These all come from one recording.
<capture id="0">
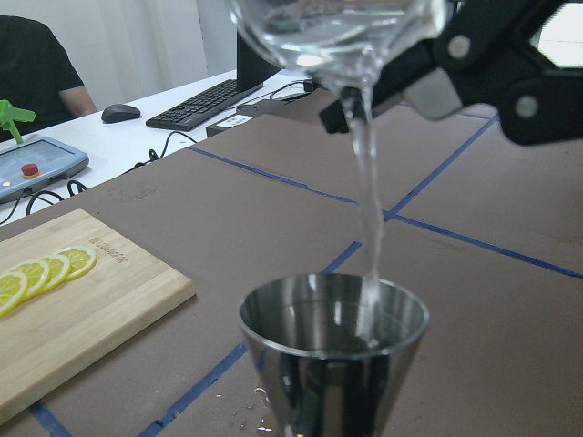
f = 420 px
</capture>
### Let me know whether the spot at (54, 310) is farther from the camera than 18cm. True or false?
True.

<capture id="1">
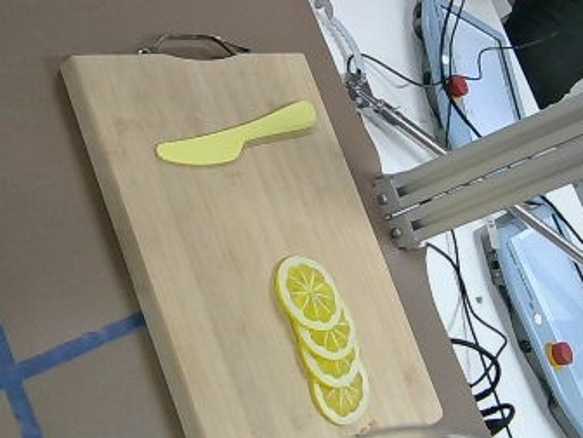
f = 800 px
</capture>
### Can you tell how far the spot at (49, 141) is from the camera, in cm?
The distance between the lens and the spot at (49, 141) is 50.2cm.

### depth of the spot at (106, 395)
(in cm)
Looking through the camera, the spot at (106, 395) is about 47.5cm away.

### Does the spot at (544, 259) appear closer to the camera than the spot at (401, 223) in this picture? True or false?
False.

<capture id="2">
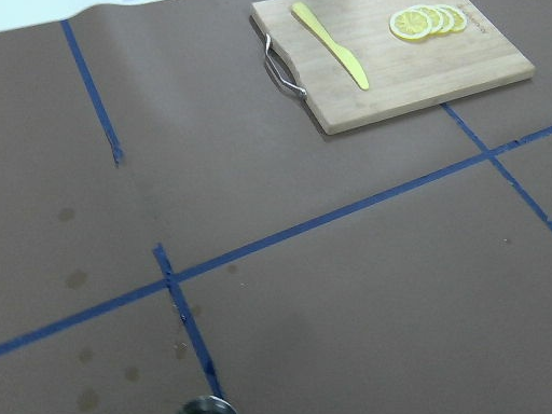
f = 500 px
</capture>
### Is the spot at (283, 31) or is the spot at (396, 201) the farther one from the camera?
Seen from the camera, of the spot at (283, 31) and the spot at (396, 201) the further one is the spot at (283, 31).

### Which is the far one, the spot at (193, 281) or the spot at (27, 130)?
Of the spot at (193, 281) and the spot at (27, 130), the camera is farther from the spot at (27, 130).

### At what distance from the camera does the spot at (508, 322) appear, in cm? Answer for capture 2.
The depth at the spot at (508, 322) is 48.2cm.

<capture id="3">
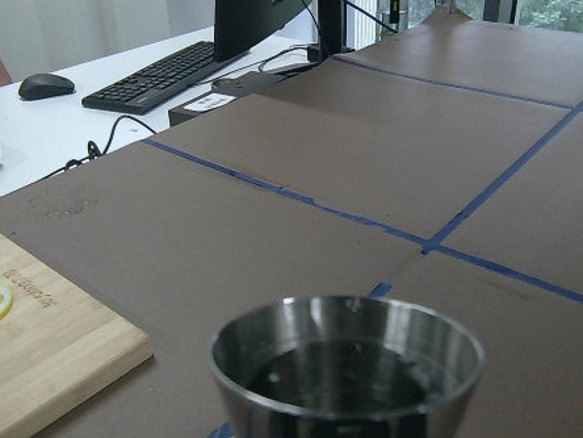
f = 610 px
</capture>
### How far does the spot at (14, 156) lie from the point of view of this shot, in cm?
From the viewpoint of this photo, the spot at (14, 156) is 97.9cm away.

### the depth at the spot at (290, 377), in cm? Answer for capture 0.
The spot at (290, 377) is at a depth of 15.3cm.

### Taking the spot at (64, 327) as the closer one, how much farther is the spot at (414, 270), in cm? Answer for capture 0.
Relative to the spot at (64, 327), the spot at (414, 270) is further back by 6.8cm.

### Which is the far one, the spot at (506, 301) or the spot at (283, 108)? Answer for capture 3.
From the camera's viewpoint, the farther of the spot at (506, 301) and the spot at (283, 108) is the spot at (283, 108).

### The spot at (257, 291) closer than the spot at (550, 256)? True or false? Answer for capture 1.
True.

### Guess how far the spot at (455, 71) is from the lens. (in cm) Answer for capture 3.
The distance between the lens and the spot at (455, 71) is 95.5cm.

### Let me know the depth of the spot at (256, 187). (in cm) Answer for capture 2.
The distance between the lens and the spot at (256, 187) is 54.5cm.

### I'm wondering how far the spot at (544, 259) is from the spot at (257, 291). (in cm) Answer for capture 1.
The estimated distance from the spot at (544, 259) to the spot at (257, 291) is 64.6cm.

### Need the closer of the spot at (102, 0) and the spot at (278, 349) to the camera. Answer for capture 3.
Between the spot at (102, 0) and the spot at (278, 349), the one that comes first in depth is the spot at (278, 349).

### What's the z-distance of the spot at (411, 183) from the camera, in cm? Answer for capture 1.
The distance between the lens and the spot at (411, 183) is 69.3cm.

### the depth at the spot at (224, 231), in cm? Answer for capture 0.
The depth of the spot at (224, 231) is 51.7cm.

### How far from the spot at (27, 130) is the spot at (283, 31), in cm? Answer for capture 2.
The spot at (283, 31) and the spot at (27, 130) sit about 33.4cm from each other.

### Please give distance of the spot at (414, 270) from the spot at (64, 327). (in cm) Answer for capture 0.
The straight-line distance between the spot at (414, 270) and the spot at (64, 327) is 33.3cm.

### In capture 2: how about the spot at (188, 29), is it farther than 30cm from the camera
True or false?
True.

